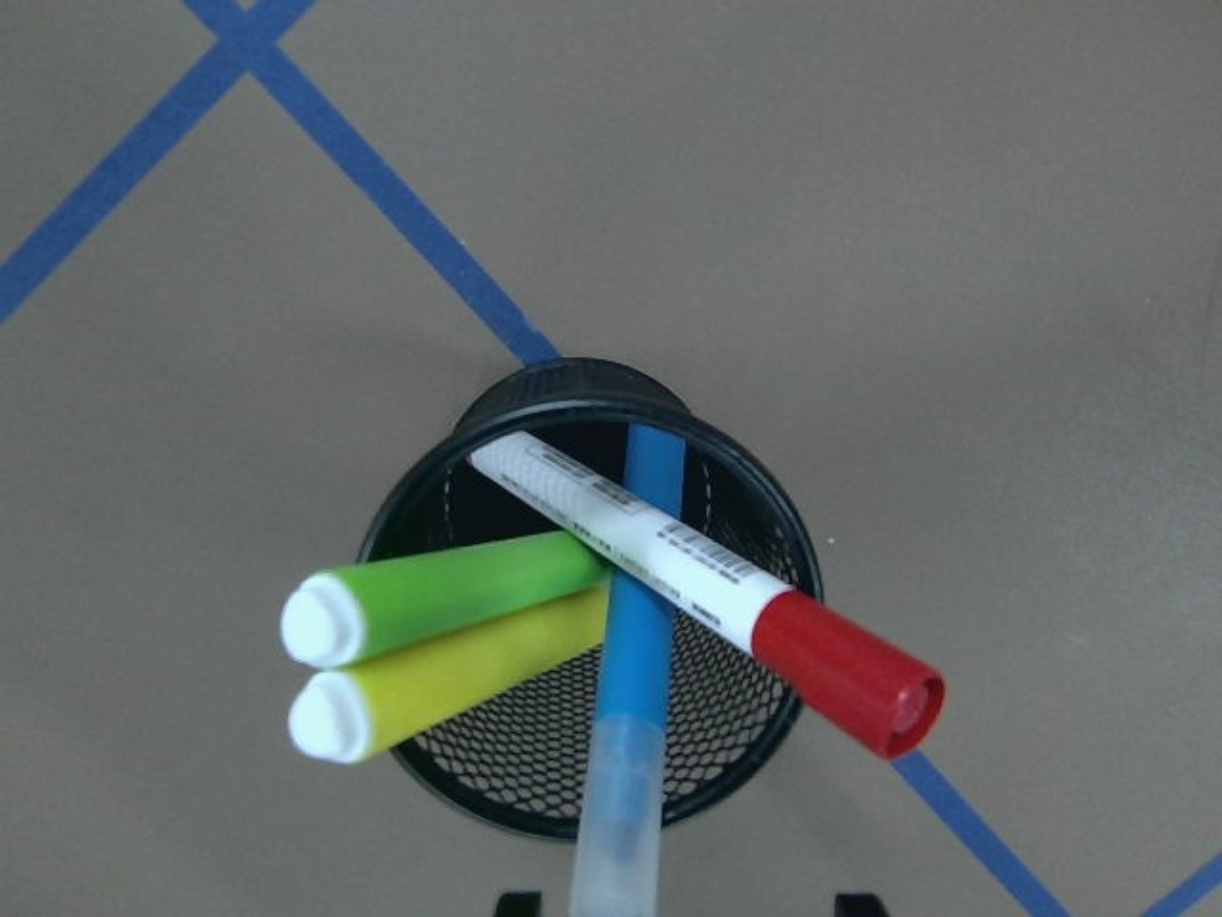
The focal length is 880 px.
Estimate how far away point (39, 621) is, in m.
0.254
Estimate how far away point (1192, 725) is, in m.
0.284
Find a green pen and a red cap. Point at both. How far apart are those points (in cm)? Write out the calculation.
Green pen: at (354, 612), depth ~ 13.8 cm
Red cap: at (860, 679), depth ~ 13.9 cm
Gap across the image ~ 8.0 cm
Depth gap = 13.9 - 13.8 = 0.1 cm
Total distance = sqrt(gap across the image**2 + depth gap**2) = sqrt(8.0**2 + 0.1**2) = 8.0 cm
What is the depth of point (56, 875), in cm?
27.1
